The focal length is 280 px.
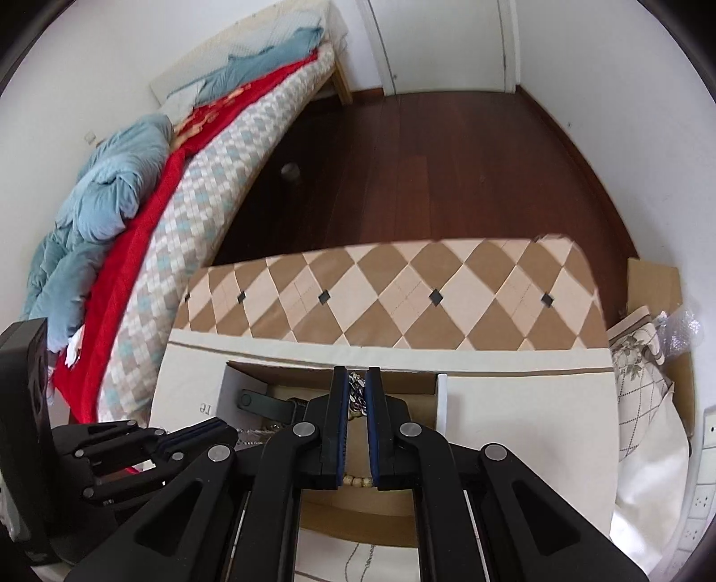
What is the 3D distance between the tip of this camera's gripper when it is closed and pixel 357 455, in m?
0.132

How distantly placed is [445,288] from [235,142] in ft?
2.297

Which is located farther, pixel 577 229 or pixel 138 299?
pixel 577 229

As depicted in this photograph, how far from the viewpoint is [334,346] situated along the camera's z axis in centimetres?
27.7

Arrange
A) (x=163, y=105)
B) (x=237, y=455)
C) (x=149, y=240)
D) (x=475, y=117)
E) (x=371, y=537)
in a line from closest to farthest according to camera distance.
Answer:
(x=237, y=455), (x=371, y=537), (x=149, y=240), (x=475, y=117), (x=163, y=105)

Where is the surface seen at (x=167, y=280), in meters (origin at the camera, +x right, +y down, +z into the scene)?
(-0.353, -0.046, 0.427)

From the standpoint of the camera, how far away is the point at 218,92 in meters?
1.146

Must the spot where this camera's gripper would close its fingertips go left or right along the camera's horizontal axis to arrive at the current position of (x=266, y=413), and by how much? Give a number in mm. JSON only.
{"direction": "left", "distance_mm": 75}

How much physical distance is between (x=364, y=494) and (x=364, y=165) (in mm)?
1239

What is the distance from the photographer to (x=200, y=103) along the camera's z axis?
1.220 m

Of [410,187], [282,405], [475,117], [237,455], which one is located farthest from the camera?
[475,117]

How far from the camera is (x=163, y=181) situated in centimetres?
52.7

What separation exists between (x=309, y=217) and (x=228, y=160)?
502mm

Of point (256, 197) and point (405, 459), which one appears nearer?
point (405, 459)

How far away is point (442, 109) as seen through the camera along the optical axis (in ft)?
4.200

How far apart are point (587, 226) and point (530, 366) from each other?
92.8 centimetres

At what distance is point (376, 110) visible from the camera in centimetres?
143.2

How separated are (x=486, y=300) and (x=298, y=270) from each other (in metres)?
0.221

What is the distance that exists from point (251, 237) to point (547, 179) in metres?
1.298

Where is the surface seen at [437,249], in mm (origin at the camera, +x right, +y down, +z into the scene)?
(92, -62, 297)

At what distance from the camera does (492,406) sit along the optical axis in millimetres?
210

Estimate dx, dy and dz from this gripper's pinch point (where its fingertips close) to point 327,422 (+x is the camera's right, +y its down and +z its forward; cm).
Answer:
(-1.0, 0.0, -4.9)

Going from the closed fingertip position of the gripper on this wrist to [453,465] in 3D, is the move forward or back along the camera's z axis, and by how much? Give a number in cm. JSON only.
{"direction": "back", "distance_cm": 7.1}

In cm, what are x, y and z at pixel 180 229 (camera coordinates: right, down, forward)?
(-36.5, -15.6, 47.5)

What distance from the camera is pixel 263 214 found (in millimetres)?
1173

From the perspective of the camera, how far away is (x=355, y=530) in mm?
147
